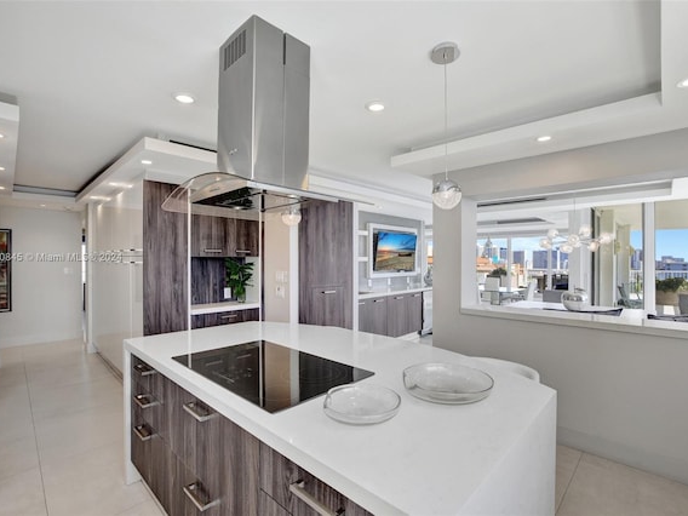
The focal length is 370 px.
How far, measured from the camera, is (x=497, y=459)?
96 centimetres

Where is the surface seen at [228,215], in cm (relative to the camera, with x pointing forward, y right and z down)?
(248, -77, -29)

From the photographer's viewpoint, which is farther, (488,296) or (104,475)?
(488,296)

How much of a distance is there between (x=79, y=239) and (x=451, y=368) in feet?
22.9

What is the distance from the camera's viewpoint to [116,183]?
4040 millimetres

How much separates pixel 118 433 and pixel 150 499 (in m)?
1.11

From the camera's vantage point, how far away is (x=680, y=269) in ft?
18.5

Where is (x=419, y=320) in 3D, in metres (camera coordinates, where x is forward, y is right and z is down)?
(6.62, 1.38, 1.13)

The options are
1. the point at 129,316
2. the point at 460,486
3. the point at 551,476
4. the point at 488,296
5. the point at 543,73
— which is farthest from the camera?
the point at 488,296

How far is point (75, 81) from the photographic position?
2.16 metres

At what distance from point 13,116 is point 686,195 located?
23.4ft

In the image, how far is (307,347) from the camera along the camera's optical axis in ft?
7.22

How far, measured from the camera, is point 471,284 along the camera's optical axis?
140 inches

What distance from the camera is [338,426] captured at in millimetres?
1155

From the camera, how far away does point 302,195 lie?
1801 millimetres

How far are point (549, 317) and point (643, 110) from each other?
1.54 m

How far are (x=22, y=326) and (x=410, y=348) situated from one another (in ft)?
21.9

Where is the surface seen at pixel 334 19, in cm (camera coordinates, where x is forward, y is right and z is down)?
(158, -4, -102)

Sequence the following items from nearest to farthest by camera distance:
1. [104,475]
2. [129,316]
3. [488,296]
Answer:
1. [104,475]
2. [129,316]
3. [488,296]

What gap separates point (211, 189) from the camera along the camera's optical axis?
1.76 meters

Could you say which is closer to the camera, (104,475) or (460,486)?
(460,486)

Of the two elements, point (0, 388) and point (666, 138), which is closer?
point (666, 138)

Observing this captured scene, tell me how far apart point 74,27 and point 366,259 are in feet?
15.9
